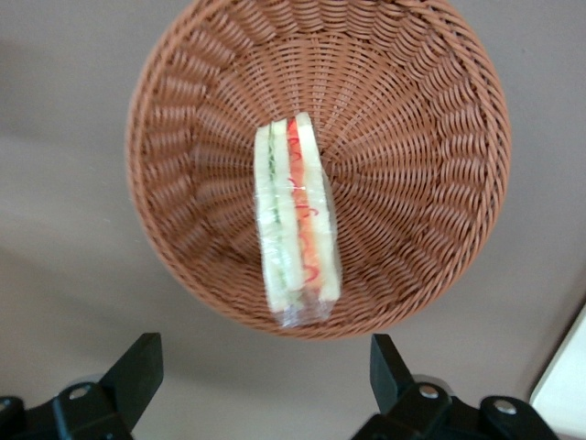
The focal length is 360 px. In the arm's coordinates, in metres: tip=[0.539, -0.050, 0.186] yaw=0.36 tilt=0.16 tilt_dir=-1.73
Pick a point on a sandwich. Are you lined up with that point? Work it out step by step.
Sandwich: pixel (295, 220)
Spot straight below the gripper: (284, 272)
Offset right in the image ≈ 0.005 m
Offset up in the image ≈ 0.028 m
Image right, in the arm's axes = (cos(yaw), sin(yaw)) = (cos(0.36), sin(0.36)) = (0.936, 0.352)
Image up, in the arm's axes = (-sin(yaw), cos(yaw)) = (-0.352, 0.936)
Move = offset right × image right + offset up × image up = 0.005 × (0.936, 0.352) + 0.028 × (-0.352, 0.936) = (-0.005, 0.028) m
Goal = tip + move = (0.539, -0.050) + (-0.005, 0.028) = (0.534, -0.022) m
Distance to move = √((-0.005)² + 0.028²) = 0.028 m
Lined up (within 0.02 m)? 0.028 ≥ 0.02, so no
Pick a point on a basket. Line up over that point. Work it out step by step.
Basket: pixel (412, 137)
Spot straight below the gripper: (284, 272)
Offset right in the image ≈ 0.099 m
Offset up in the image ≈ 0.078 m
Image right, in the arm's axes = (cos(yaw), sin(yaw)) = (cos(0.36), sin(0.36)) = (0.936, 0.352)
Image up, in the arm's axes = (-sin(yaw), cos(yaw)) = (-0.352, 0.936)
Move = offset right × image right + offset up × image up = 0.099 × (0.936, 0.352) + 0.078 × (-0.352, 0.936) = (0.065, 0.108) m
Goal = tip + move = (0.539, -0.050) + (0.065, 0.108) = (0.604, 0.058) m
Distance to move = √(0.065² + 0.108²) = 0.126 m
Lined up already (within 0.02 m)? 0.126 ≥ 0.02, so no
